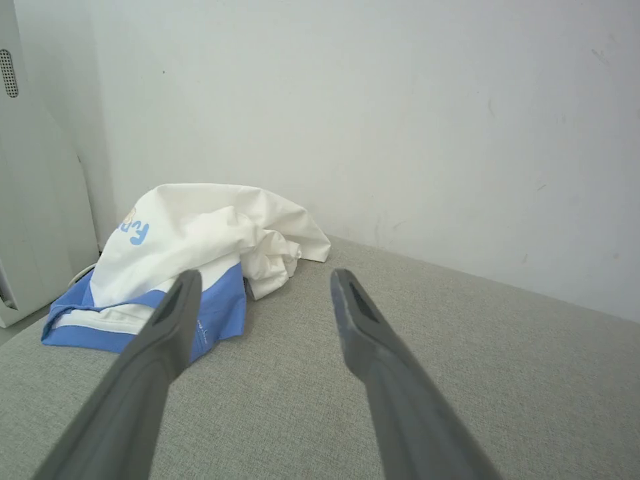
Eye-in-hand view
Pixel x=388, y=199 appears at a camera distance of 666 mm.
Relative to the camera, pixel x=559, y=421 sits at a depth of 273 mm.
Measured point to point, pixel x=559, y=421 and pixel x=83, y=165 are 1127 mm apart.
Out of pixel x=416, y=385 and pixel x=83, y=165, closest to the camera is pixel x=416, y=385.
